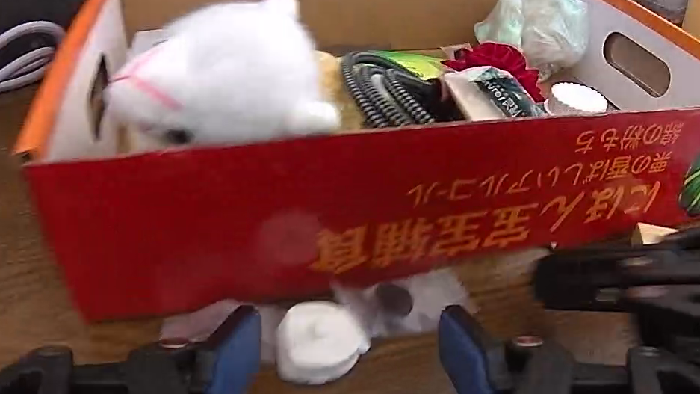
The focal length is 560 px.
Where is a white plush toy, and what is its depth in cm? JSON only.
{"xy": [231, 75], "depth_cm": 14.3}
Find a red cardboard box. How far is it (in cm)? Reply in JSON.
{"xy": [189, 227], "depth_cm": 16.1}
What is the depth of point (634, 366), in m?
0.09
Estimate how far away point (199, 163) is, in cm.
14.9
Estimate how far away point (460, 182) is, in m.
0.18
